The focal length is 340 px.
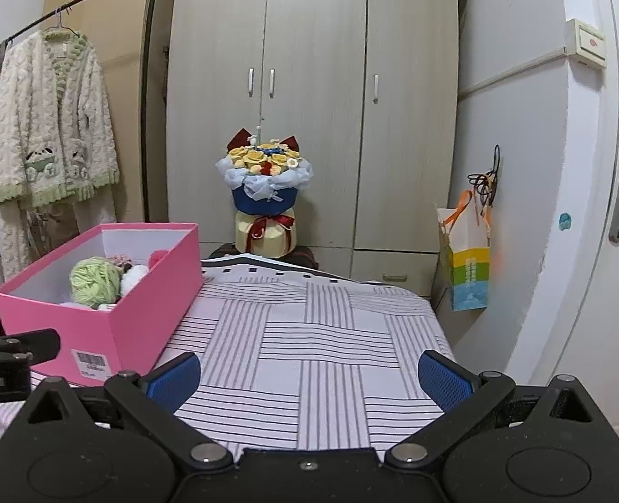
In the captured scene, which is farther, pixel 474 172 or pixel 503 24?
pixel 474 172

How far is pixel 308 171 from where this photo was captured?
3.272 ft

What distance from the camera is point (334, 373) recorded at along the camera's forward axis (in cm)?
38.6

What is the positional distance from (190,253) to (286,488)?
483 millimetres

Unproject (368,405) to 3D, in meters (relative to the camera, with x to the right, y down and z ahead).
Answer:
(0.064, 0.166, 0.337)

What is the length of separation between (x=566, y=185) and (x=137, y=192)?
1460 millimetres

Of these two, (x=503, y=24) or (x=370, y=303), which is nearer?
(x=370, y=303)

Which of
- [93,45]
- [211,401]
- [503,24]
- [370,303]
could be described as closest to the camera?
[211,401]

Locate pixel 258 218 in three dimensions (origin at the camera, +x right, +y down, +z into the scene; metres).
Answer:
(-0.151, -0.101, 1.010)

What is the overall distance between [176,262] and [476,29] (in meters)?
1.218

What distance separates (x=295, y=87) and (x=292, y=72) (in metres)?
0.057

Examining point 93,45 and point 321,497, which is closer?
point 321,497

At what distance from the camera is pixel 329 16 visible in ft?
3.210

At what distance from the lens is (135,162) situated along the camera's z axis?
1250 millimetres

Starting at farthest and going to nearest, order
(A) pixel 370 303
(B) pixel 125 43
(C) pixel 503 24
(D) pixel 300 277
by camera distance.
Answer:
(B) pixel 125 43 > (C) pixel 503 24 > (D) pixel 300 277 > (A) pixel 370 303

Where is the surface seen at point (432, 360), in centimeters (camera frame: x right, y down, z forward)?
(4.7, 4.0, 11.7)

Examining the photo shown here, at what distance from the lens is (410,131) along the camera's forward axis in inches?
43.95

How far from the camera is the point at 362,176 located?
1173 mm

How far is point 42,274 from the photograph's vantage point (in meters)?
0.375

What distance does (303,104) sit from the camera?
108.8cm

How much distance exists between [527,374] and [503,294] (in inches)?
8.33

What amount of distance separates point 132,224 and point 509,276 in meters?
0.826

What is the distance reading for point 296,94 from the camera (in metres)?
1.078
